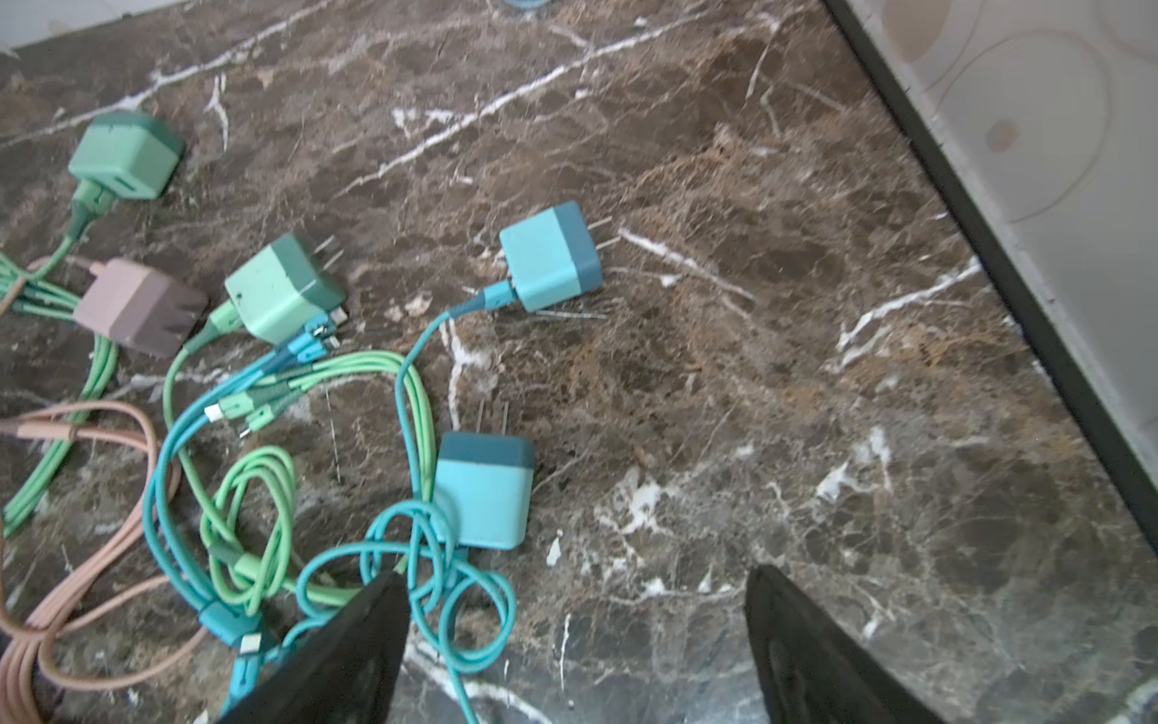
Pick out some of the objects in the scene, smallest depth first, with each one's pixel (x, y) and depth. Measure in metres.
- blue charging cable: [438, 572], 0.168 m
- blue charger adapter: [482, 487], 0.179 m
- blue charging cable: [246, 633], 0.179 m
- green charging cable: [240, 577], 0.189 m
- blue charger adapter: [552, 256], 0.207 m
- green charger adapter: [283, 287], 0.214 m
- green charging cable: [225, 319], 0.222 m
- green charger adapter: [129, 155], 0.251 m

